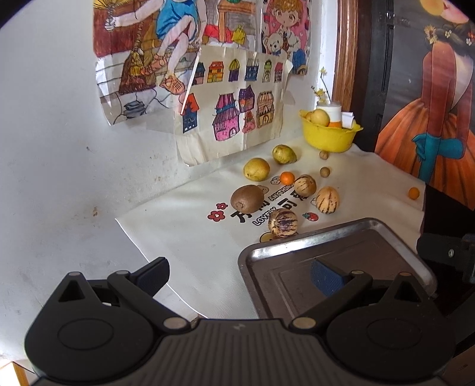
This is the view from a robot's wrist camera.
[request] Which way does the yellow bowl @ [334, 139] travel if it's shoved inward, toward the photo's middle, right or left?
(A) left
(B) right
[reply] (A)
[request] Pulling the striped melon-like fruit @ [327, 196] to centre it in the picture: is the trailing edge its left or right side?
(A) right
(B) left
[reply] (A)
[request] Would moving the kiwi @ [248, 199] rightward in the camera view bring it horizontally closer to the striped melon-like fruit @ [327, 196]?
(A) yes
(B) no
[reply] (A)
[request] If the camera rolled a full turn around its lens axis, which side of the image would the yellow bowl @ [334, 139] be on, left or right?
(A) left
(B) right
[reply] (B)
